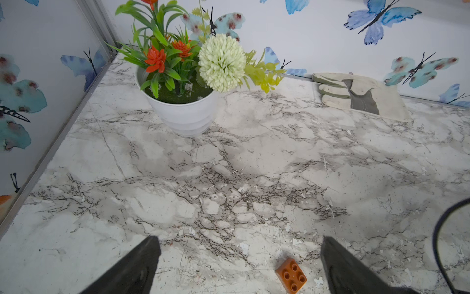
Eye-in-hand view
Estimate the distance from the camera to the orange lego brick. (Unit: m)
Around 0.239 m

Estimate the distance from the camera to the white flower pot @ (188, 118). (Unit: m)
Around 0.262 m

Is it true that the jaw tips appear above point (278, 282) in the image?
Yes

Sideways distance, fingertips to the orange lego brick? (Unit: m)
Right: 0.081 m

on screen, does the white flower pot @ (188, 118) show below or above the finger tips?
Above

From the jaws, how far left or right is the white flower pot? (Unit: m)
Left: 0.077 m

